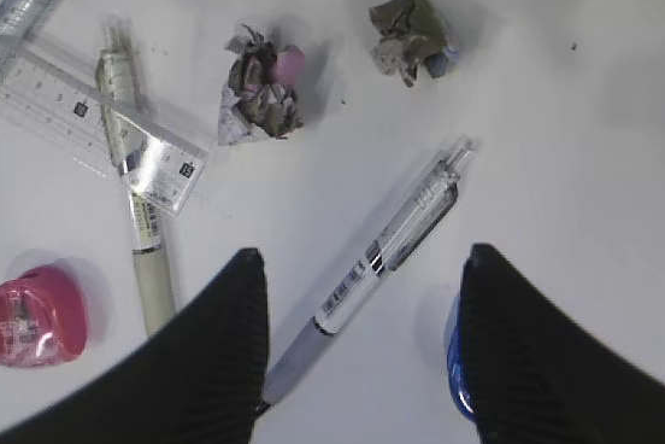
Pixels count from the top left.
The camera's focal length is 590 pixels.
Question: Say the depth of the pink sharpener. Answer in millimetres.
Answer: 248 mm.

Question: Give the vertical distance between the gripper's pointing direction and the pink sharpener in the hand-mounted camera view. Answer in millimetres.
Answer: Down 97 mm.

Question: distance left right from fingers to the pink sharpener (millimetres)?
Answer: Left 133 mm.

